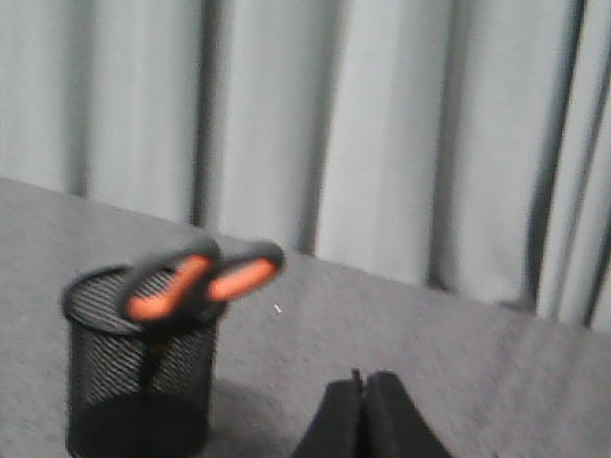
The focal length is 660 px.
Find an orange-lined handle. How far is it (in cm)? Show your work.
Location: (238, 283)
Edge pixels: (208, 297), (275, 263)
Span in the image = sqrt((275 - 208)**2 + (297 - 263)**2) = 75 px
Real span ~ 3.8 cm
Depth = focal length * real span / span in the image = 660 * 3.8 / 75 = 33.4 cm
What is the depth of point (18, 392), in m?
0.432
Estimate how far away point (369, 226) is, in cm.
69.2
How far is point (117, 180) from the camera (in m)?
0.793
